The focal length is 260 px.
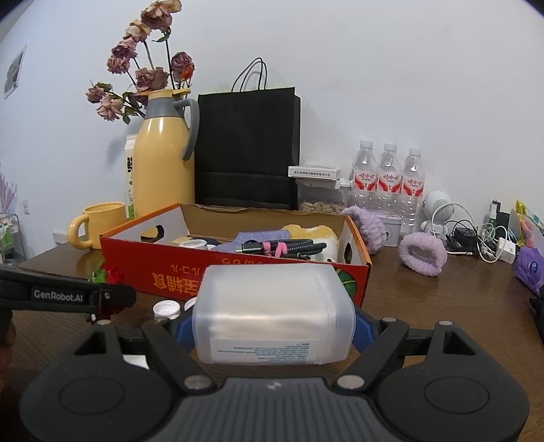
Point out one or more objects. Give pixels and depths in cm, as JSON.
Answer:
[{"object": "translucent plastic container", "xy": [272, 314], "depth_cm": 10.3}]

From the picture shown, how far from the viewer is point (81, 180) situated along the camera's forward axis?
87.1cm

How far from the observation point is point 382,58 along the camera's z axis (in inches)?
21.41

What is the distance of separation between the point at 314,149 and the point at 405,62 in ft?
1.20

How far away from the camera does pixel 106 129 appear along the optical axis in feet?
2.59

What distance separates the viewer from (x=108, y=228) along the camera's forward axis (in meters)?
0.43

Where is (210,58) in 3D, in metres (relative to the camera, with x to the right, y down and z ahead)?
(-0.183, -0.486, 0.650)

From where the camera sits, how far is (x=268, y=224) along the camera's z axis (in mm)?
474

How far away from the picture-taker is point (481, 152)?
1.724ft

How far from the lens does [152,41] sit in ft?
2.20

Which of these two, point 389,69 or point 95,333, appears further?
point 389,69

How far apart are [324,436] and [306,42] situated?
764 mm

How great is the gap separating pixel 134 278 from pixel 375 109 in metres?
0.64

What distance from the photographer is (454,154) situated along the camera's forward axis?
55.1 cm

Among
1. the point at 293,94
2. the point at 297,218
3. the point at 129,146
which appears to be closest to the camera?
the point at 297,218

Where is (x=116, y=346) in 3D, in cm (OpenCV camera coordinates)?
(-5.0, 3.8, 6.4)

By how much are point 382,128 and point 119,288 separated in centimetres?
64.8

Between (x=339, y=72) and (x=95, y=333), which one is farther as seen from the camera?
(x=339, y=72)
